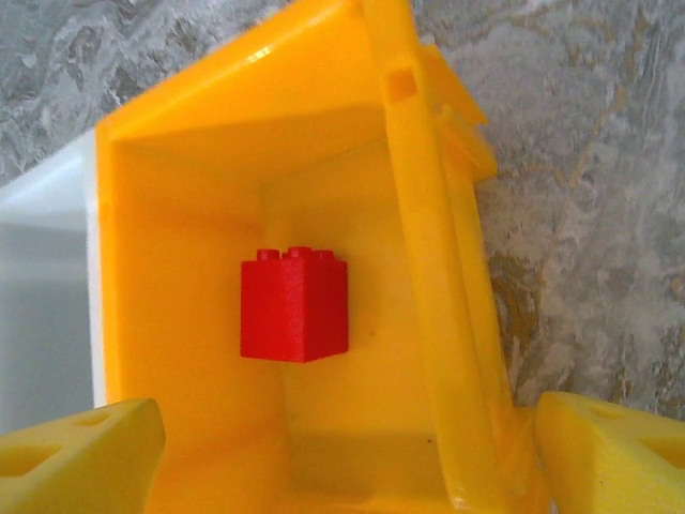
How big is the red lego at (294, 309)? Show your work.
True size ≈ 4.3 cm
Opposite edges: (294, 247), (294, 361)
Apparent size = 361 − 247 = 114 px
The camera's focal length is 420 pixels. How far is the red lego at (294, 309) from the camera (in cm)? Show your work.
Distance from the camera = focal length × true size ÷ apparent size = 420 × 4.3 ÷ 114 = 15.8 cm
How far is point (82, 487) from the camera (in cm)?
6.8
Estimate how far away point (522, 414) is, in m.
0.14
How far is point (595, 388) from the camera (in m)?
0.13
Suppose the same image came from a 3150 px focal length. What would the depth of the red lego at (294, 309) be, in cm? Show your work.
Distance from the camera = focal length × true size ÷ apparent size = 3150 × 4.3 ÷ 114 = 118.8 cm
